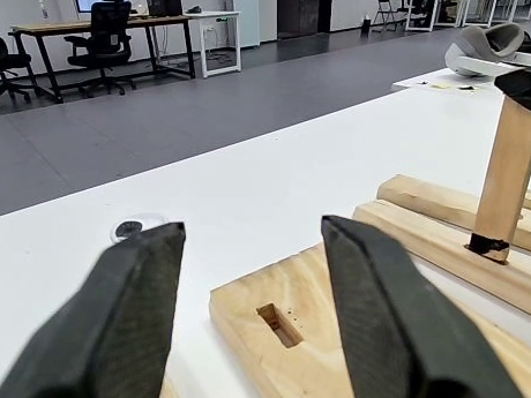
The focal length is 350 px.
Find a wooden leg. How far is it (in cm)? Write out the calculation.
Pixel: (520, 125)
Endpoints: (487, 256), (524, 108)
Span in pixels = √((524 - 487)² + (256 - 108)²) = 153 px
True span ≈ 10.8 cm
Depth = focal length · true span / span in pixels = 350 · 10.8 / 153 = 24.7 cm
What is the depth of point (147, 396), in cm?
7.2
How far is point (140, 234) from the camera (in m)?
0.083
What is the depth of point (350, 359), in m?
0.079
